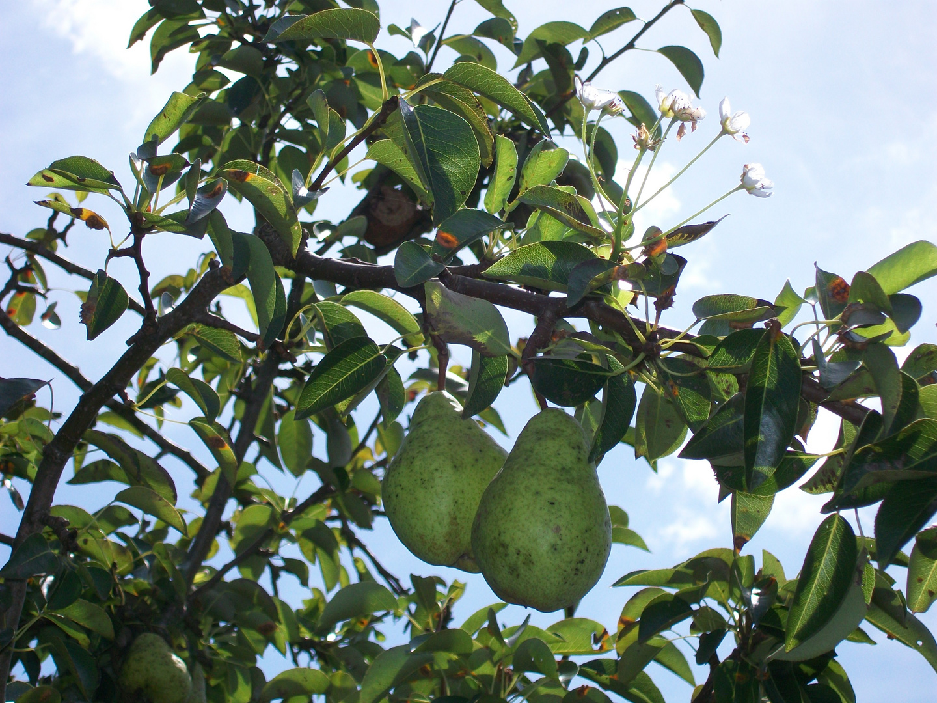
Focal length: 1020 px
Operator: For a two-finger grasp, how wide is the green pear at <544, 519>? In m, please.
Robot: About 0.064 metres across.
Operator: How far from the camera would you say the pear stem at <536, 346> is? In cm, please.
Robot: Somewhere near 49.6 centimetres.
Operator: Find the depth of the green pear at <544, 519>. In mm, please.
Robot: Somewhere near 485 millimetres.
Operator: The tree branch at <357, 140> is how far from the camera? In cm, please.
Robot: Close to 52.0 centimetres.
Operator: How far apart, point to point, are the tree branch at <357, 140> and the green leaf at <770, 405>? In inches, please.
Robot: About 9.6 inches.
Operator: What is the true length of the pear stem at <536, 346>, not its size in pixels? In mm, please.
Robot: About 48 millimetres.
